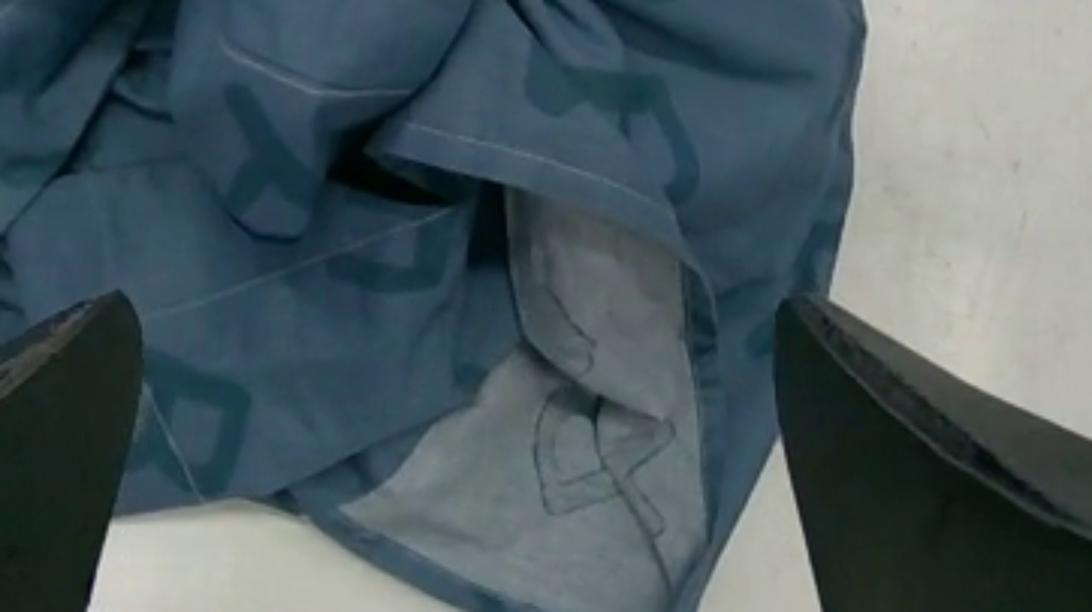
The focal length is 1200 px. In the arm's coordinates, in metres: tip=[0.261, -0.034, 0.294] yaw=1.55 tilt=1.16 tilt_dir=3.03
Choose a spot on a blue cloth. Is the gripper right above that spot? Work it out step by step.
Blue cloth: pixel (390, 22)
Going straight down, the gripper lands at: (342, 428)
Gap right in the image ≈ 0.000 m
Gap up in the image ≈ 0.086 m
Image right, in the arm's axes = (cos(yaw), sin(yaw)) = (cos(1.55), sin(1.55)) = (0.021, 1.000)
Image up, in the arm's axes = (-sin(yaw), cos(yaw)) = (-1.000, 0.021)
Move = gap right × image right + gap up × image up = 0.000 × (0.021, 1.000) + 0.086 × (-1.000, 0.021) = (-0.086, 0.002) m
Goal = tip + move = (0.261, -0.034) + (-0.086, 0.002) = (0.175, -0.032) m
Length of the move = √((-0.086)² + 0.002²) = 0.086 m
Lined up (within 0.02 m)? 0.086 ≥ 0.02, so no
